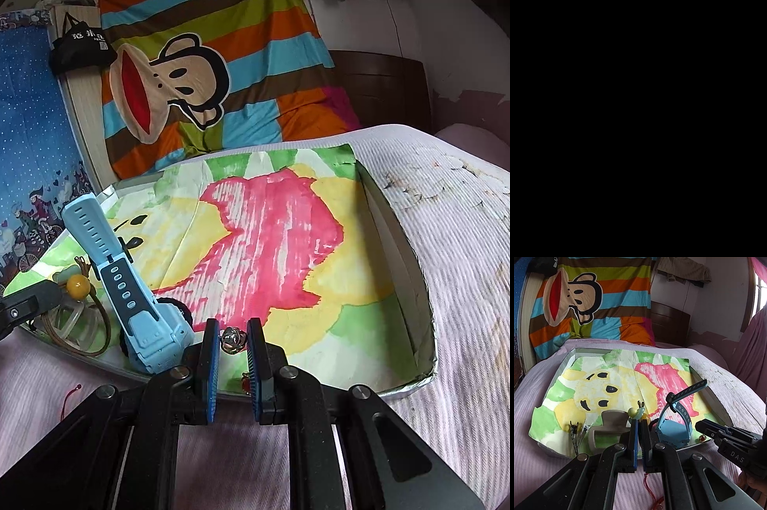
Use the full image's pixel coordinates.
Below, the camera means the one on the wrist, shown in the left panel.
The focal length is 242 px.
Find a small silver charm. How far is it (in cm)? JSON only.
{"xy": [231, 339], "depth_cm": 11.3}
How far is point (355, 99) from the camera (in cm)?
100.0
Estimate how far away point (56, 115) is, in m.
0.730
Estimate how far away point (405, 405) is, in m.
0.085
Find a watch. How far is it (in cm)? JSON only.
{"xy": [132, 298], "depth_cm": 11.9}
